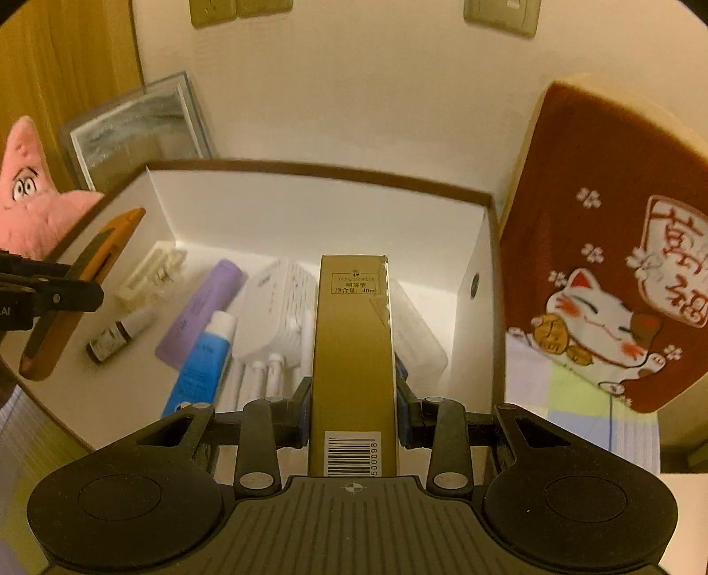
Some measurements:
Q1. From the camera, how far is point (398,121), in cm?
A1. It's about 38.6 centimeters away.

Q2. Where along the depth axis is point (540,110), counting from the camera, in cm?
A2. It's roughly 15.4 centimeters from the lens.

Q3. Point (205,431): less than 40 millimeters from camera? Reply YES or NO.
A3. NO

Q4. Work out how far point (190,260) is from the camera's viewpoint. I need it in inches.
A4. Depth: 13.6 inches.

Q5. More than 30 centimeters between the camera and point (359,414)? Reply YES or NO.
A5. NO

